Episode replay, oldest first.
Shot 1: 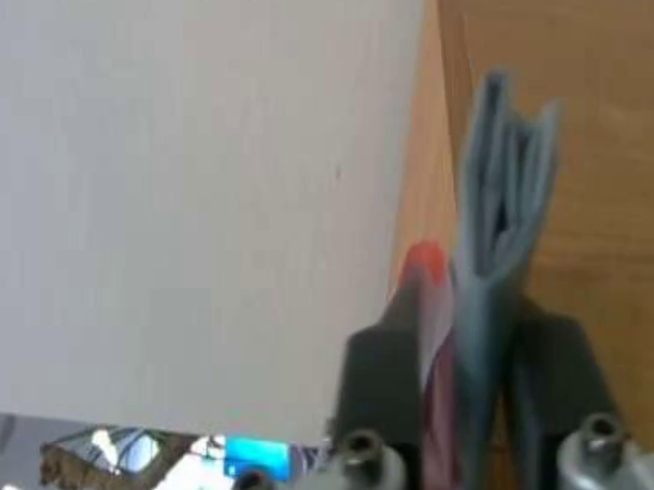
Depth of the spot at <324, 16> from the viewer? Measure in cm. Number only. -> 42.0
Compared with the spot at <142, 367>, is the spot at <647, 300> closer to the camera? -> yes
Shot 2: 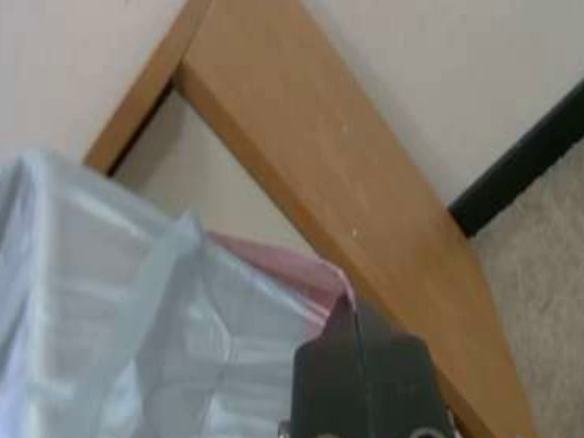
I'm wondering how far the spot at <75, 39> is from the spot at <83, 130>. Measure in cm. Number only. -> 9.1
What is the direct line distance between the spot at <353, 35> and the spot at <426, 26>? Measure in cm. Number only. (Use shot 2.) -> 9.2
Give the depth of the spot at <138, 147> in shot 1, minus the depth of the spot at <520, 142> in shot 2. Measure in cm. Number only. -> -21.7
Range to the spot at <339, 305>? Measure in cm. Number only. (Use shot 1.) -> 54.4
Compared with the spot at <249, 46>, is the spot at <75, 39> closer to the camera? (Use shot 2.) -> no
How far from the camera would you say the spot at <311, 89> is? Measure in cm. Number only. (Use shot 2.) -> 46.3
